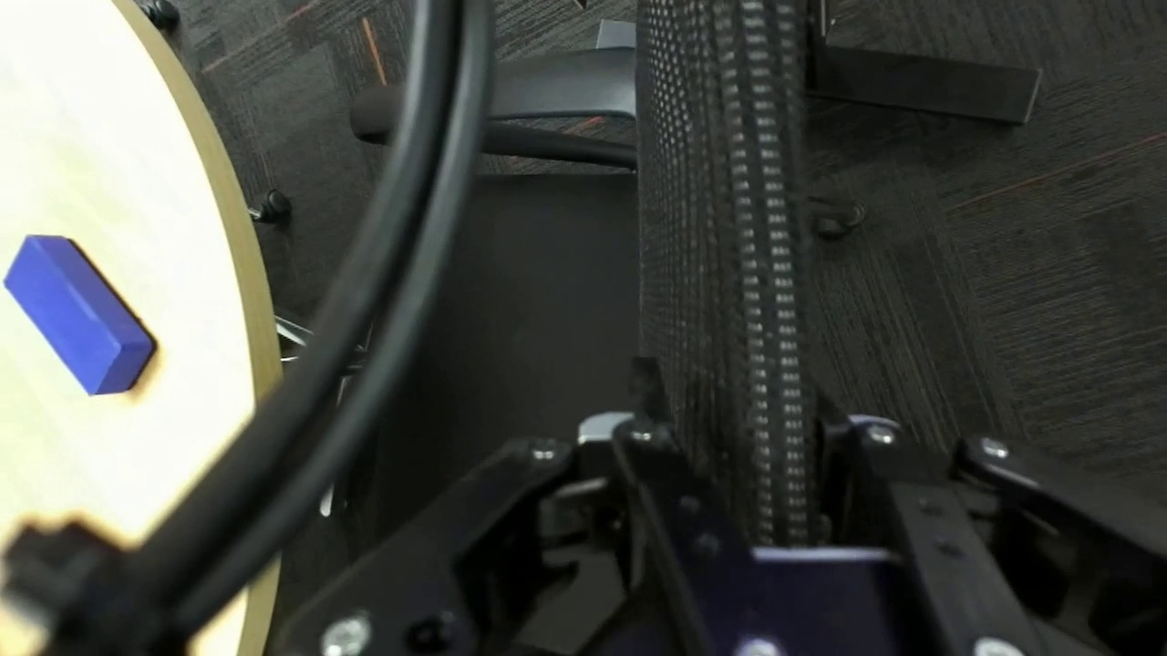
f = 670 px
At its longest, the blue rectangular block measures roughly 13.0 cm.
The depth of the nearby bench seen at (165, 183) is 46.6 cm.
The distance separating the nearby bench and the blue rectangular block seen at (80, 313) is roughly 10.9 cm.
